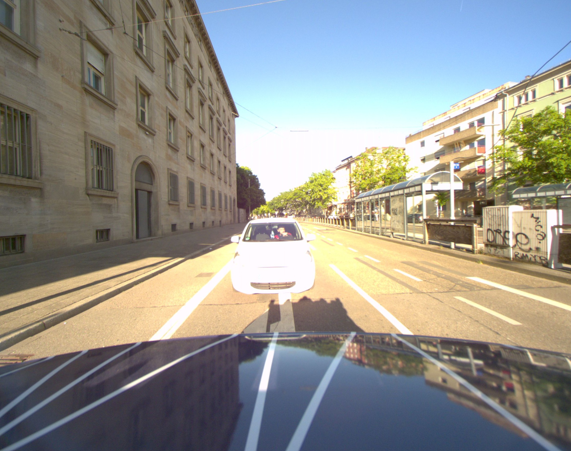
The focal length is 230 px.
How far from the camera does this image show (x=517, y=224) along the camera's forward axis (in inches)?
241

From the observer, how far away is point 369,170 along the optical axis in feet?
142

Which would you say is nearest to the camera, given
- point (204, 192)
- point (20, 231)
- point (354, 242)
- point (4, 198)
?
point (4, 198)

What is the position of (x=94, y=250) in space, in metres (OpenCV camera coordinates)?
(-7.72, 1.01, 8.93)

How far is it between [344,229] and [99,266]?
1778 centimetres

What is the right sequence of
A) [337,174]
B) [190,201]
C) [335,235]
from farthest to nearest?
1. [337,174]
2. [190,201]
3. [335,235]

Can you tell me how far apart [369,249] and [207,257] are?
7.01 m

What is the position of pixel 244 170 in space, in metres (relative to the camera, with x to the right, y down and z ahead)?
(-10.27, -13.69, 55.68)

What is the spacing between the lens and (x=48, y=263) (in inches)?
279

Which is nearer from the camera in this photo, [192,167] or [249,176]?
[192,167]

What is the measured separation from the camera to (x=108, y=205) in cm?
968

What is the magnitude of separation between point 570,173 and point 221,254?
32.7 metres

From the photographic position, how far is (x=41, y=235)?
6890mm

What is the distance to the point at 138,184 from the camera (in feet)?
40.4

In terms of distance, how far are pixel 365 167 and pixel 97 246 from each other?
40375 millimetres

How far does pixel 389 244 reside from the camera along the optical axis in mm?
11657

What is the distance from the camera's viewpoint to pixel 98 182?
955cm

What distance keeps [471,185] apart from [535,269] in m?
34.8

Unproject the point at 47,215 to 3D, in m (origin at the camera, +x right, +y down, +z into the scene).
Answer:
(-7.73, -0.33, 7.05)

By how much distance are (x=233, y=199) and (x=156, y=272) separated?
3132 cm

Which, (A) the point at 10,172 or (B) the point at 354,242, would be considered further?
(B) the point at 354,242

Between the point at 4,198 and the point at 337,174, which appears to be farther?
the point at 337,174

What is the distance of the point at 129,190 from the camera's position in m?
11.1
